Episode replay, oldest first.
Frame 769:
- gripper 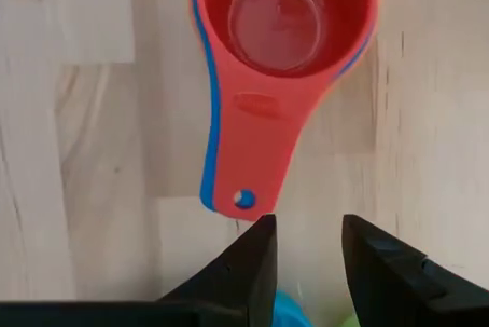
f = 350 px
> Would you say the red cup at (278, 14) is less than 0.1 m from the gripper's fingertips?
no
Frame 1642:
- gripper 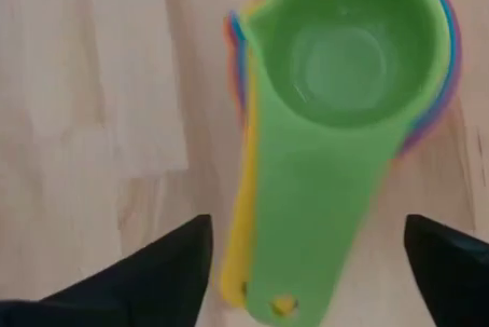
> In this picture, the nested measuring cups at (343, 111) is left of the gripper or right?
right
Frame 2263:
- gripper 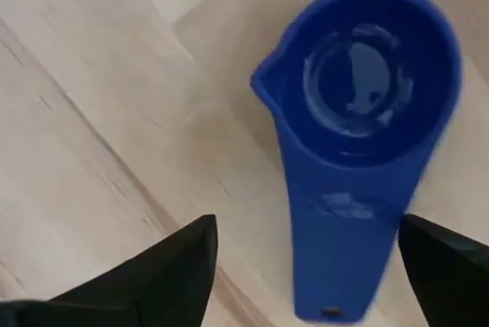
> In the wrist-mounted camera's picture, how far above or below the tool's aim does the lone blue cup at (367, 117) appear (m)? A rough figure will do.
up 0.03 m
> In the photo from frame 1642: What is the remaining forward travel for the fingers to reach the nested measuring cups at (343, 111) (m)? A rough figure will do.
0.03 m
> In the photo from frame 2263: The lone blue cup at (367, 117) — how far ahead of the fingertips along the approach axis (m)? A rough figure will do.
0.02 m
